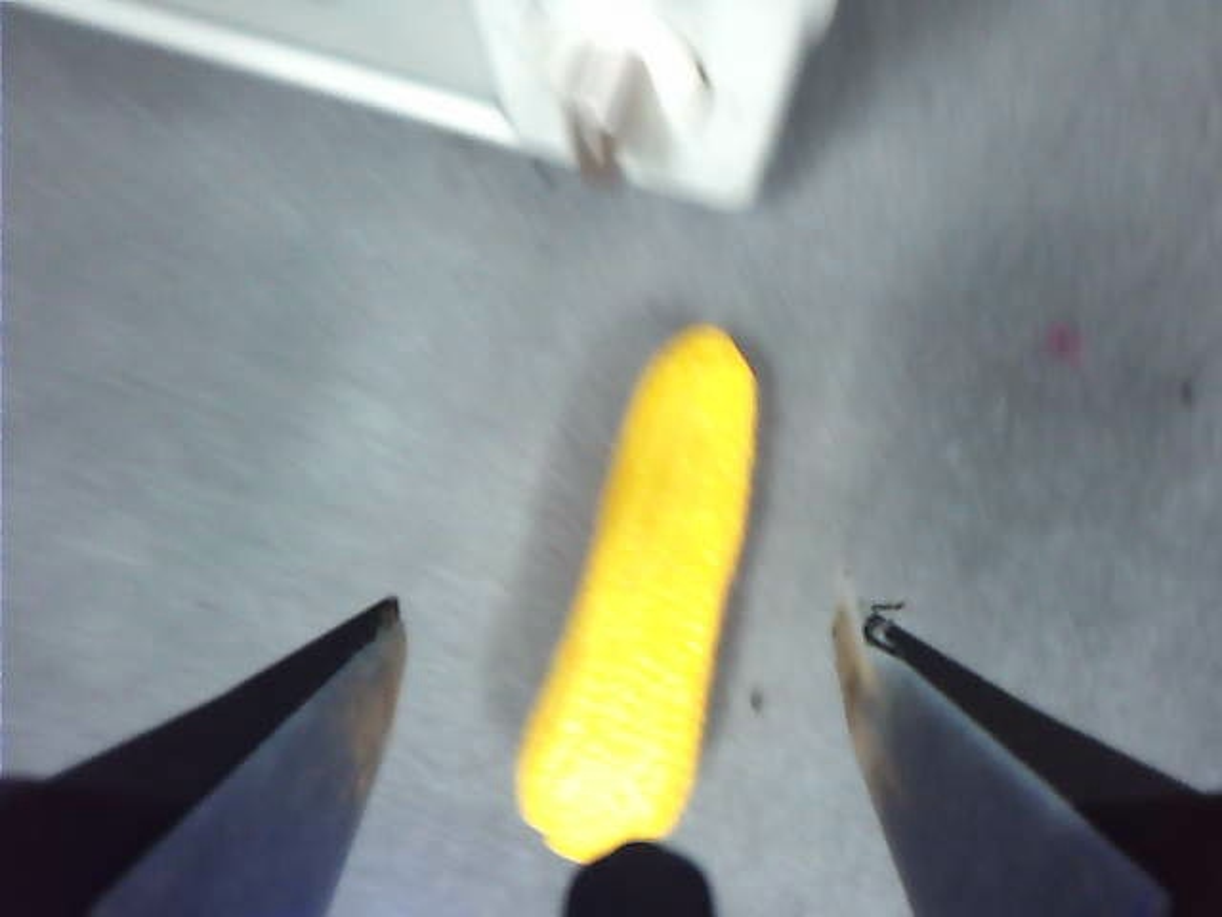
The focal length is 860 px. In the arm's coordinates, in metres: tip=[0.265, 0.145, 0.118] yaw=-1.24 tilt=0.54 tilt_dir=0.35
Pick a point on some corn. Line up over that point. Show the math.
Corn: pixel (648, 595)
Going straight down, the gripper lands at: (626, 616)
Offset right in the image ≈ 0.005 m
Offset up in the image ≈ 0.006 m
Image right, in the arm's axes = (cos(yaw), sin(yaw)) = (cos(-1.24), sin(-1.24)) = (0.325, -0.946)
Image up, in the arm's axes = (-sin(yaw), cos(yaw)) = (0.946, 0.325)
Move = offset right × image right + offset up × image up = 0.005 × (0.325, -0.946) + 0.006 × (0.946, 0.325) = (0.007, -0.003) m
New position = tip + move = (0.265, 0.145) + (0.007, -0.003) = (0.272, 0.142) m
Length of the move = √(0.007² + (-0.003)²) = 0.008 m
Lined up already (within 0.02 m)? 0.008 < 0.02, so yes
